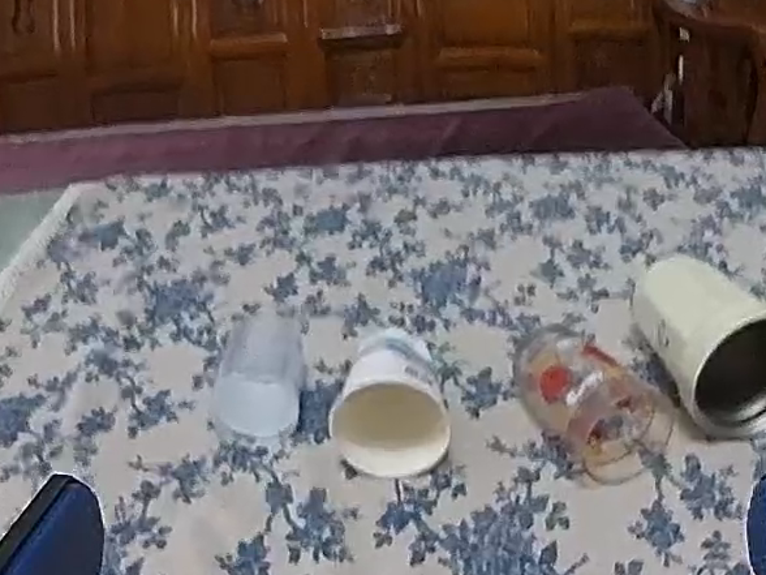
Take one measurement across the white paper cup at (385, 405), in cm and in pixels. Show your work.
Actual span ~ 6.7 cm
Edge pixels: (330, 416), (441, 394)
Span in pixels = sqrt((441 - 330)**2 + (416 - 394)**2) = 113 px
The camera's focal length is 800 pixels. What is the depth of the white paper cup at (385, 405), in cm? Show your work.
Depth = focal length * actual span / span in pixels = 800 * 6.7 / 113 = 47.4 cm
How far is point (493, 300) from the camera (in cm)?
65.7
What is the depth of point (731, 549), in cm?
40.5
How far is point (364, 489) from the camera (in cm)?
46.6
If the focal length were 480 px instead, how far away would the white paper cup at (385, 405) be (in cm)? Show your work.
Depth = focal length * actual span / span in pixels = 480 * 6.7 / 113 = 28.5 cm
